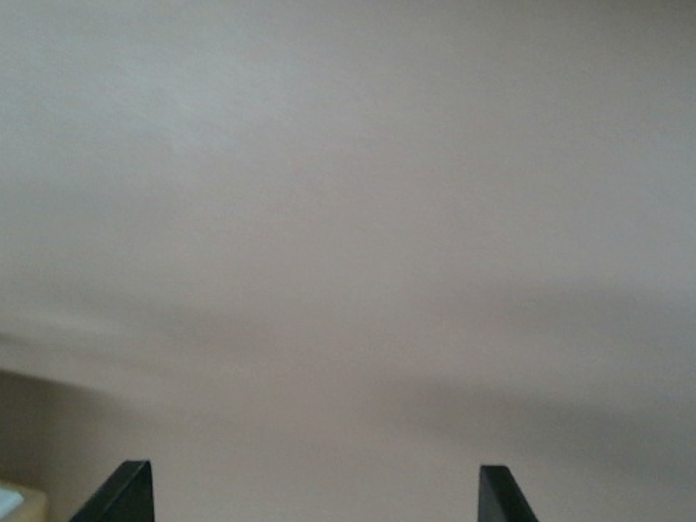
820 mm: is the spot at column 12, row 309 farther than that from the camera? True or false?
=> False
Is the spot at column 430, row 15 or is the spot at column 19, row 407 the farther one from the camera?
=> The spot at column 19, row 407
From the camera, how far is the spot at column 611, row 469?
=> Approx. 384 mm
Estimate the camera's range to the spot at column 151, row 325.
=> Approx. 416 mm
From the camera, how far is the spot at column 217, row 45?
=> Approx. 383 mm
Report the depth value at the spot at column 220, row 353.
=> Approx. 412 mm
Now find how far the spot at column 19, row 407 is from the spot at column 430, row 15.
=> Approx. 426 mm
